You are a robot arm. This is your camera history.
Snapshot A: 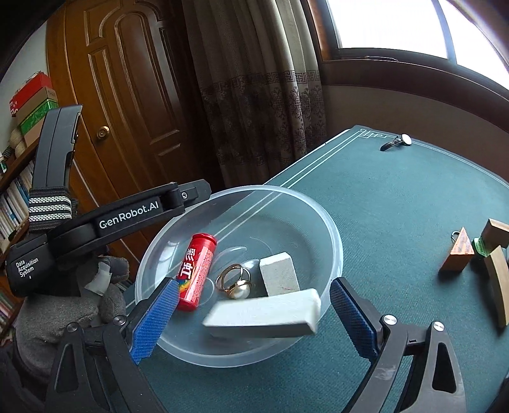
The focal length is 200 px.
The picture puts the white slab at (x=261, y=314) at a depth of 12.3 cm.
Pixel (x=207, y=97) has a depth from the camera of 79.7 cm.
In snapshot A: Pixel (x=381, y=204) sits 23.1 cm from the camera.
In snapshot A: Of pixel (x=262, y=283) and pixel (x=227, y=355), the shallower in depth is pixel (x=227, y=355).
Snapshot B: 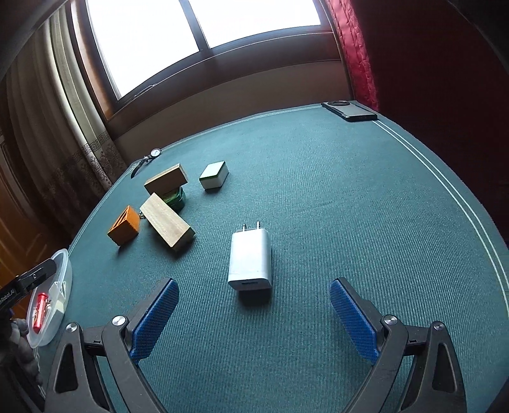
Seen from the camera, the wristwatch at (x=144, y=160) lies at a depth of 47.5 cm.
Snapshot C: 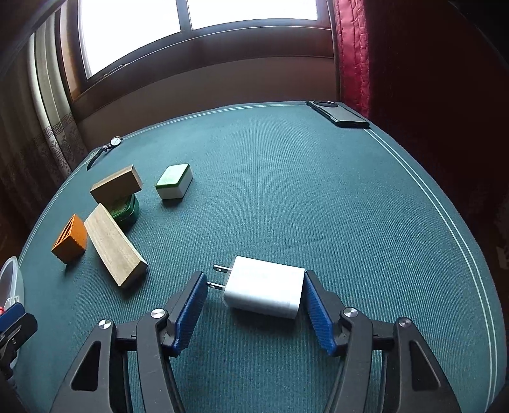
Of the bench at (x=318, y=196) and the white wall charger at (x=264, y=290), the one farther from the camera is the bench.
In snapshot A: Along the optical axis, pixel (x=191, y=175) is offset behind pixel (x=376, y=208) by 88.8 cm.
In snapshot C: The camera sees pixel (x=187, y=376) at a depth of 8.9 cm.
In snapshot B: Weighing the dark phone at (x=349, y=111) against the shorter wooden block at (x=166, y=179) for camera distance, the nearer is the shorter wooden block.
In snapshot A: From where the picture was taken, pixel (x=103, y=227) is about 7.6 cm away.
